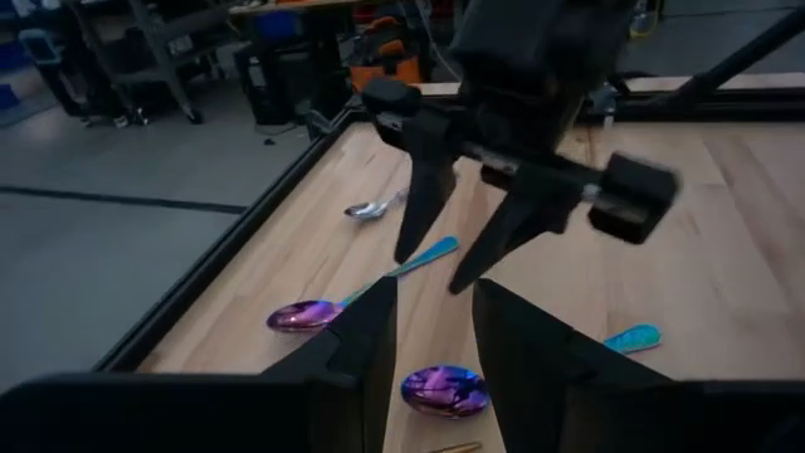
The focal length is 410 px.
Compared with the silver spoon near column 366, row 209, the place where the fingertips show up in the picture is lower.
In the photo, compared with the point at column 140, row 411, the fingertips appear higher.
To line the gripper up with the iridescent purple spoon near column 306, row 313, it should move 3.8 inches to the left and 5.2 inches down.
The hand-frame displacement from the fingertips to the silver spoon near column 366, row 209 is 2.3 inches to the left, 3.4 inches down and 14.5 inches forward.
